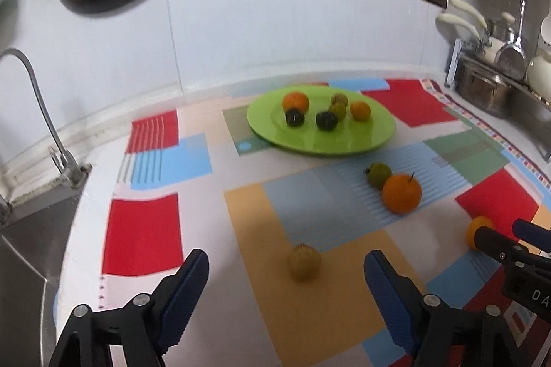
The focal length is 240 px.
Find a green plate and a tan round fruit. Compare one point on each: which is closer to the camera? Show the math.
Green plate: at (351, 136), depth ≈ 31.2 cm
Tan round fruit: at (304, 259), depth ≈ 16.4 cm
Comparison: 16.4 < 31.2
Answer: tan round fruit
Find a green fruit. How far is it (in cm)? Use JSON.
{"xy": [377, 172], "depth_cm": 23.3}
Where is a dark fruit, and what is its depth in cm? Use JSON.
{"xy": [326, 120], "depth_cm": 30.7}
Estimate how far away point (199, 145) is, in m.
0.31
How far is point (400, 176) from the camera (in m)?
0.21
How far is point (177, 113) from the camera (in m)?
0.36
